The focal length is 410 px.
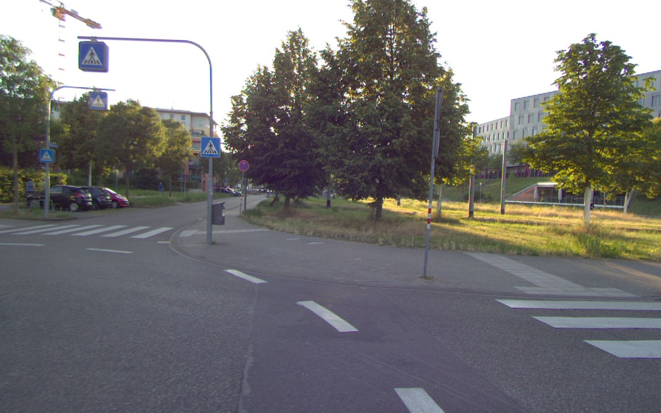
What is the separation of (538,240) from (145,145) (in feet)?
95.4

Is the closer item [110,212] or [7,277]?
[7,277]

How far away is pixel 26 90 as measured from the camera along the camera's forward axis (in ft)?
60.0

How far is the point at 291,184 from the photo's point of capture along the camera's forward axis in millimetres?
24696

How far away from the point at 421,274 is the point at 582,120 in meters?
13.5

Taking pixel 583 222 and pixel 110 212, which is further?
pixel 110 212

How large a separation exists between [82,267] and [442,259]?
24.9 ft

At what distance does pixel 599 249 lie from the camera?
38.5 ft

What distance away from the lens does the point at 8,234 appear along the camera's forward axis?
39.7 ft

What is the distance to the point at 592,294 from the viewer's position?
23.4ft

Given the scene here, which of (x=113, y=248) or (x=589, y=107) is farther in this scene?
(x=589, y=107)

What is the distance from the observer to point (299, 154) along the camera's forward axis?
2556 centimetres

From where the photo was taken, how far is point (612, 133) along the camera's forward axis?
16.6m

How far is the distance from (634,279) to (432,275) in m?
3.95

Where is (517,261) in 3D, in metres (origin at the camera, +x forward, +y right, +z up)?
(9.77, 4.34, -1.23)

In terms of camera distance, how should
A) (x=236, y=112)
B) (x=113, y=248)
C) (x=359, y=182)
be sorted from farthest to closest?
(x=236, y=112), (x=359, y=182), (x=113, y=248)

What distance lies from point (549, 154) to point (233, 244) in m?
15.5

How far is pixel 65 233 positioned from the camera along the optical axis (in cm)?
1260

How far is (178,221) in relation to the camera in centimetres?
1891

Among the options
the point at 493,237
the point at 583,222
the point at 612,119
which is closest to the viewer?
the point at 493,237

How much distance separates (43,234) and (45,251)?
3.73 meters

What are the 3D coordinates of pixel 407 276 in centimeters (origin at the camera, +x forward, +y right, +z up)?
(798, 147, -128)

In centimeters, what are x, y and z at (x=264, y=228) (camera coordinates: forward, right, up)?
(1539, -249, -77)
